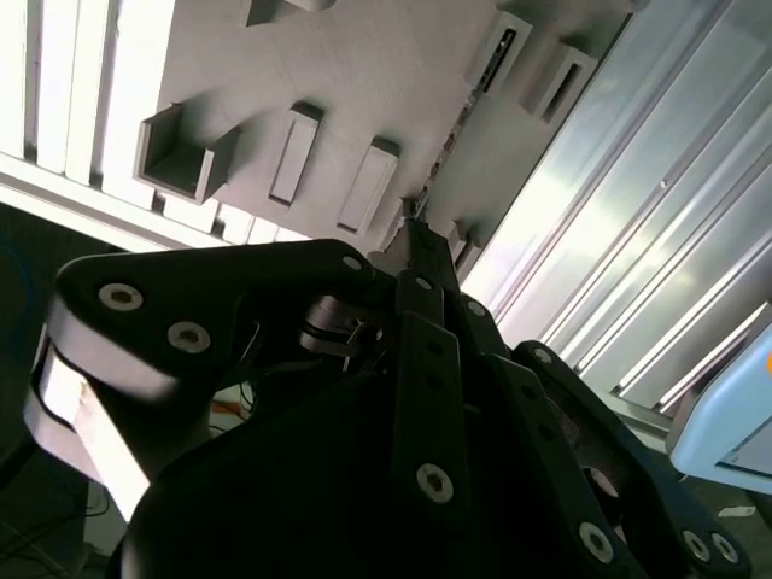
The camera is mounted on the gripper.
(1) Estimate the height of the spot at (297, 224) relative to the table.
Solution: 0.0 cm
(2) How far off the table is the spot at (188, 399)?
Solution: 21.9 cm
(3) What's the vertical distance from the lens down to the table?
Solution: 27.1 cm
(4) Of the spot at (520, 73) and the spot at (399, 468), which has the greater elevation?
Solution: the spot at (399, 468)
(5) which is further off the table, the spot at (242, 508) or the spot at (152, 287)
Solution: the spot at (242, 508)
